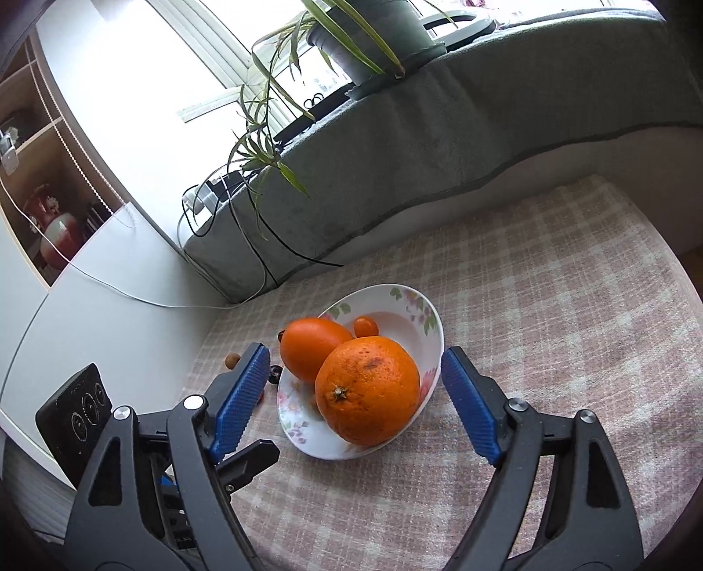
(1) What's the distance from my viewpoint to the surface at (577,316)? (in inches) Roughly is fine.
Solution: It's roughly 6 inches from the lens.
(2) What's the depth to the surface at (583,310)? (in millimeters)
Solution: I'd say 154 millimeters.
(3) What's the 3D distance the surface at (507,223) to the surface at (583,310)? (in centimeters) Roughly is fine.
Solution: I'd say 15 centimeters.
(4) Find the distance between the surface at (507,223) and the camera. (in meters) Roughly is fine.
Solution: The camera is 0.27 meters from the surface at (507,223).
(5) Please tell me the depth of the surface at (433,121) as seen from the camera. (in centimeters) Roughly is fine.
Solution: Depth: 25 centimeters.
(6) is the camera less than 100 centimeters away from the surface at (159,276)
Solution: Yes
